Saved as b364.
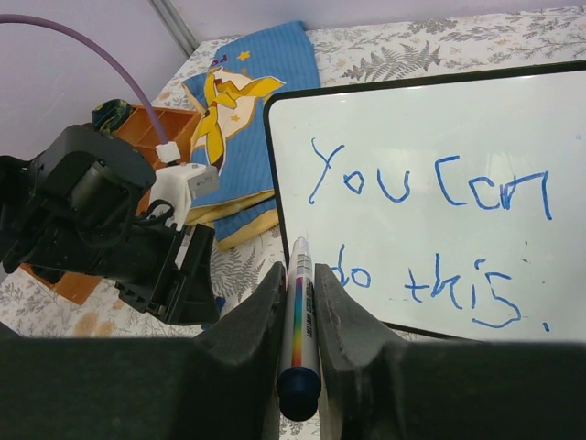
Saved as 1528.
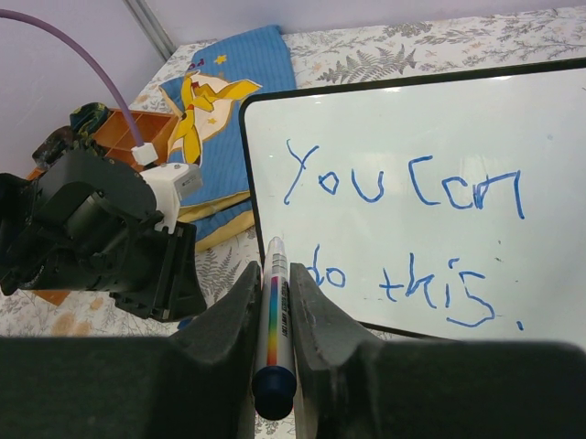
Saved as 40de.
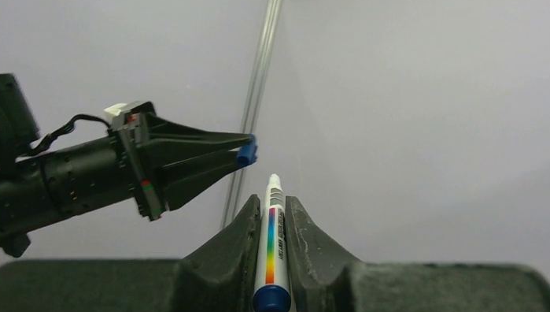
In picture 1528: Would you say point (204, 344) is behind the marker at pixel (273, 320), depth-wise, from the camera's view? no
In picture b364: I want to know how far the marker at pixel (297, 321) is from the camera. 10.7 cm
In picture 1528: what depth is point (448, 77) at 26.1 cm
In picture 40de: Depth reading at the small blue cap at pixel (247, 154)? 27.2 cm
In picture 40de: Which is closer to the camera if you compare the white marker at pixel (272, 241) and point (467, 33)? the white marker at pixel (272, 241)
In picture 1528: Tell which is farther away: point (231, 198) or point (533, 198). point (231, 198)
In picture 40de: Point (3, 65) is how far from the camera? 53.4 cm
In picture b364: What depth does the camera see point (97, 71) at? 80.1 cm
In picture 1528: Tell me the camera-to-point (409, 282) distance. 32.5 cm
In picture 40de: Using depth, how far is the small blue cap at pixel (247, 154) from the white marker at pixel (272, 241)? 16.6 cm
